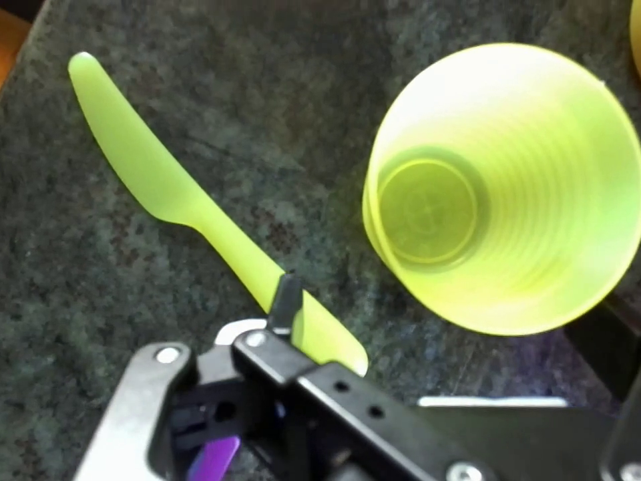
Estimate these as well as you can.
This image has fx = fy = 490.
pixel (540, 203) observed depth (centimetres): 16
pixel (589, 455)-pixel (352, 149) closer to camera: pixel (589, 455)
pixel (352, 149) distance from pixel (111, 73) (centimetres): 10
pixel (111, 73) depth (centimetres): 20
more remote of pixel (469, 413) and pixel (408, 181): pixel (408, 181)
